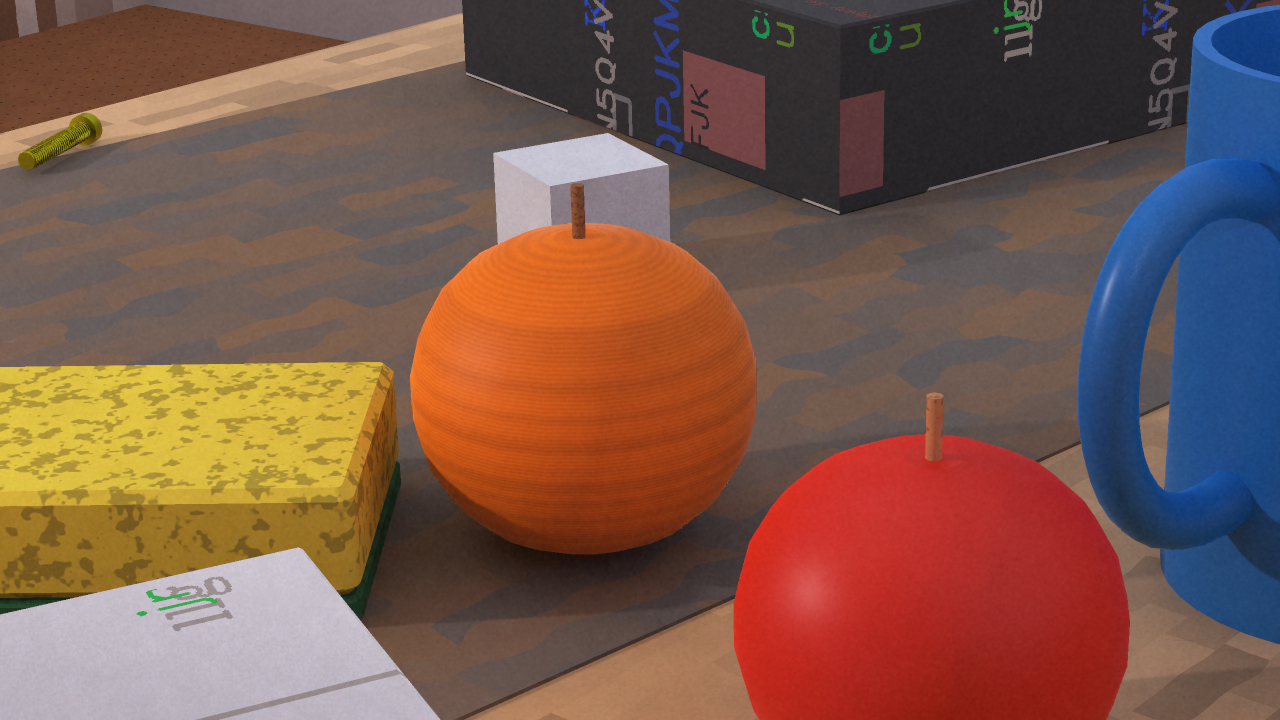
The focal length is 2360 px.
Input: Work out how far the bolt seen at column 62, row 141 is from the mug seen at column 1208, row 344. A rough figure will do.
Output: 40 cm.
Input: How far apart are point column 38, row 610 and point column 771, row 0 in real space, point to point? A rough figure will do.
Output: 40 cm.
Input: The bolt seen at column 62, row 141 or point column 746, row 309, which one's closer?
Output: Point column 746, row 309.
Input: Please determine whether point column 1254, row 566 is closer to the camera than point column 1166, row 362. (Y/N)
Output: Y.
Input: In three-dimensional space, how far apart are point column 746, row 309 and point column 1254, row 566? A rough figure will do.
Output: 19 cm.
